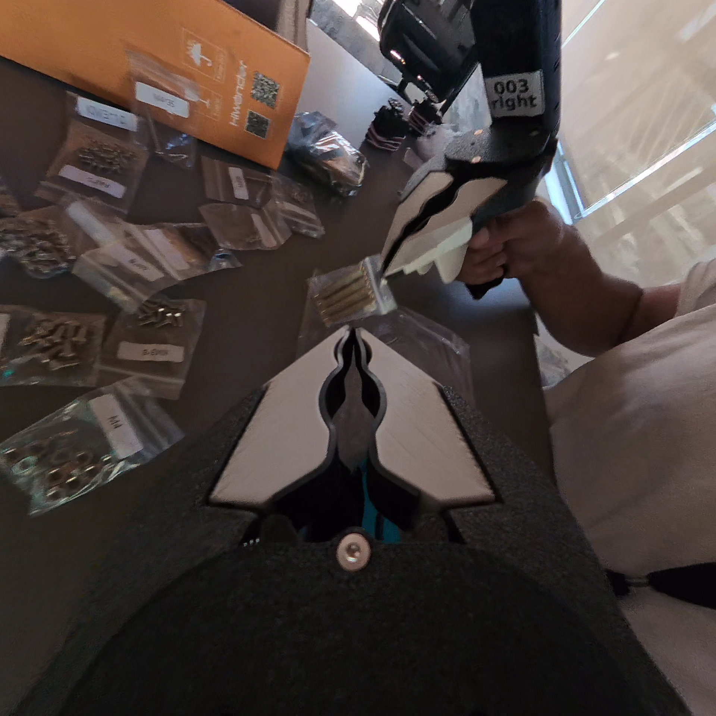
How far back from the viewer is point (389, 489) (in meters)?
0.071

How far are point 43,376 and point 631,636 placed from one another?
21.2 centimetres

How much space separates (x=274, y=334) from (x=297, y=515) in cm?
15.4

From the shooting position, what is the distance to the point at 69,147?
184 mm

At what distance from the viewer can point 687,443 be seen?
21.9 centimetres

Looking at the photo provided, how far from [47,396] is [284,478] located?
0.144m

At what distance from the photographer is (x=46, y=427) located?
130 millimetres

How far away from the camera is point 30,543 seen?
11.9 cm

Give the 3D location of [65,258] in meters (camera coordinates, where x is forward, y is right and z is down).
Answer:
(0.159, -0.155, -0.053)

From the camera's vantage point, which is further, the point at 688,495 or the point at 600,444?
the point at 600,444

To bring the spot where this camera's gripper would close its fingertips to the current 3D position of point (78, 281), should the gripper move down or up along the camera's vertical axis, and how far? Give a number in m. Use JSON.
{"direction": "up", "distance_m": 0.026}

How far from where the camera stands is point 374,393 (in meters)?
0.101

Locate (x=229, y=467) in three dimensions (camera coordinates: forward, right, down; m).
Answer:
(0.070, -0.030, 0.026)

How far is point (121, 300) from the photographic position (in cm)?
16.0

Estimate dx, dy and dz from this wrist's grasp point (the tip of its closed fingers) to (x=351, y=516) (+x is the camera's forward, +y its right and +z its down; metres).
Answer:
(0.021, -0.004, 0.106)

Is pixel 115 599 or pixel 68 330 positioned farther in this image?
pixel 68 330

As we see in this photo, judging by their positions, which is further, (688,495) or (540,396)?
(540,396)

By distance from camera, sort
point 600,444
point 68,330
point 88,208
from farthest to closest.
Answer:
point 600,444 → point 88,208 → point 68,330

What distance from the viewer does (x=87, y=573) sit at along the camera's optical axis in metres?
0.123

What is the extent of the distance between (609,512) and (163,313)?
1.209 ft

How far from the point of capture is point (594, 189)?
2.279 meters

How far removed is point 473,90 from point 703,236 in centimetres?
298.8

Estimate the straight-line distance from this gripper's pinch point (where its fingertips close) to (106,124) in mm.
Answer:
226

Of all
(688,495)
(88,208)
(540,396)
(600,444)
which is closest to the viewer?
(88,208)

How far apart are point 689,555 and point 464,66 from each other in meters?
2.279

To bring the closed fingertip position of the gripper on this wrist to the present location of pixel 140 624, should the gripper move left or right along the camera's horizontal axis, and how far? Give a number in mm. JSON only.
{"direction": "left", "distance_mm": 31}

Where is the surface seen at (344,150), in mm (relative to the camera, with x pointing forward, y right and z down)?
(297, -14, -205)
